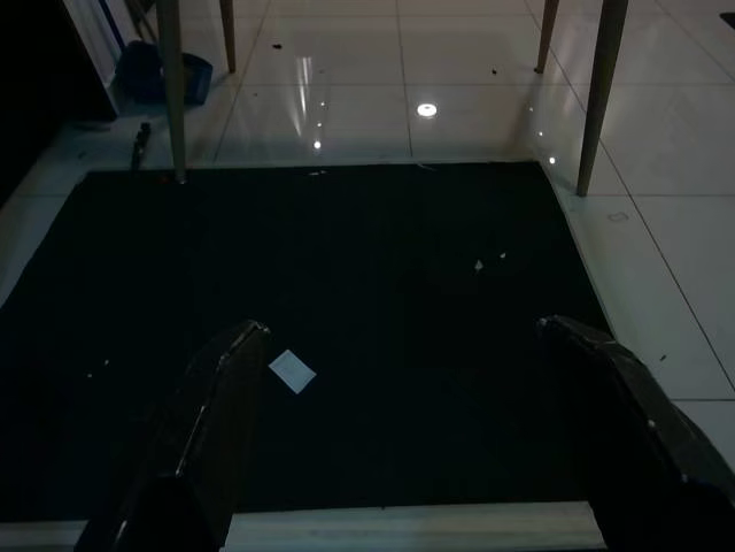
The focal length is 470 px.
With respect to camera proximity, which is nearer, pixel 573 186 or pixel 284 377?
pixel 284 377

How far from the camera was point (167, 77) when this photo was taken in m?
1.042

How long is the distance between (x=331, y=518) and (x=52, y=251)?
0.864 meters

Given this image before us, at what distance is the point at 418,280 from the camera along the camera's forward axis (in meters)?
1.010

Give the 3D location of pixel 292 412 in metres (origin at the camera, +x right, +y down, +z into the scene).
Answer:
(-0.143, 0.234, 0.831)

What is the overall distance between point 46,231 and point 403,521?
1027 mm

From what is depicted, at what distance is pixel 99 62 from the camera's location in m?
1.310

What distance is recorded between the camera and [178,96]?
1.079 metres

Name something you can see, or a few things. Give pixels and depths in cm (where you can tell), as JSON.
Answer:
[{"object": "black mat", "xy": [402, 265]}, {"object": "table legs", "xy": [603, 93], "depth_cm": 100.9}, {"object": "small white scrap", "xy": [293, 370], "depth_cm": 87.9}]

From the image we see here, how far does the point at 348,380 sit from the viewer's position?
2.845 feet

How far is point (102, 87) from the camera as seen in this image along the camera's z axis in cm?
133.1

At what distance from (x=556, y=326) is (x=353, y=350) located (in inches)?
32.19

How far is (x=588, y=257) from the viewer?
1.054 metres

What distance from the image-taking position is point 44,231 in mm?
1112

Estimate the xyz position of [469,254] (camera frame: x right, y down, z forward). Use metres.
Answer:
(0.212, -0.053, 1.054)

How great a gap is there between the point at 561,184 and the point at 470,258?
36.7 cm

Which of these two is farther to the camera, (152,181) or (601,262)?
(152,181)

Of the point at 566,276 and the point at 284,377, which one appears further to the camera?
the point at 566,276
